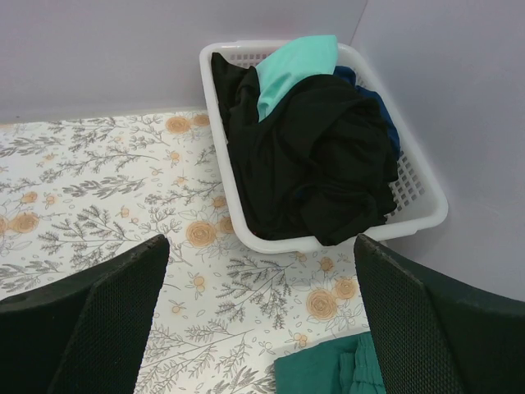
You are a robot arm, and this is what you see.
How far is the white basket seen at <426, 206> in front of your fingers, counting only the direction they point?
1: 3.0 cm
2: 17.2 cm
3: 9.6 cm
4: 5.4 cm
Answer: 2
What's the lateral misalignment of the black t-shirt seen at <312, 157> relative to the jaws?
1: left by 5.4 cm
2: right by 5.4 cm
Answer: 2
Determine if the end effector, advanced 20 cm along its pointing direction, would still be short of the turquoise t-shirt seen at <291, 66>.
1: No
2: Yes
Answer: 2
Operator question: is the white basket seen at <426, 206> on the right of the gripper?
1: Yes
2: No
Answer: 1
